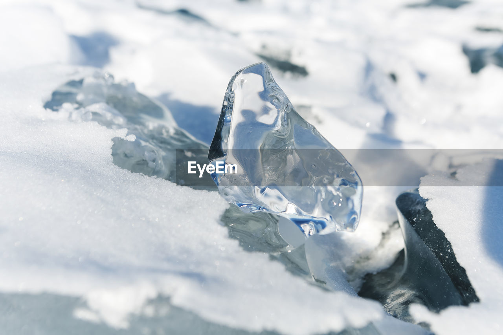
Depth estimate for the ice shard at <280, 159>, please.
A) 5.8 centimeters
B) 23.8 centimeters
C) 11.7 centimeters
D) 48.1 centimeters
D
